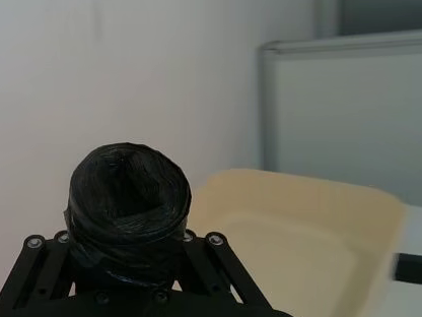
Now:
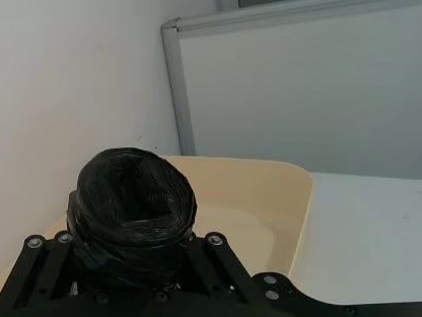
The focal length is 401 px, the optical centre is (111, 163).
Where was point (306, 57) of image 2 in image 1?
[409, 89]
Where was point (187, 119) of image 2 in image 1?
[274, 138]
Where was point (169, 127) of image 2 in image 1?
[255, 144]
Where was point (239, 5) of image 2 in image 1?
[342, 32]
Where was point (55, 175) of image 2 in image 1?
hidden
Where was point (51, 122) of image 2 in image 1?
[153, 129]
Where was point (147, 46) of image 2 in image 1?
[244, 65]
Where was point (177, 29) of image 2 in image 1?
[274, 52]
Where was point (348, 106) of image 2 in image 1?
out of view
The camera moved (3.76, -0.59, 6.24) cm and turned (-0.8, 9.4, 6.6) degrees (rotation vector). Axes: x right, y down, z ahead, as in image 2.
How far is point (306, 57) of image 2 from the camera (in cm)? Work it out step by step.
Match in image 1: (409, 89)
Lens distortion: too large to triangulate
Depth by eye: about 64.7 cm
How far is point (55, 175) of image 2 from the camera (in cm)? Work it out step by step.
Match in image 1: hidden, so can't triangulate
Depth by eye: about 53.4 cm
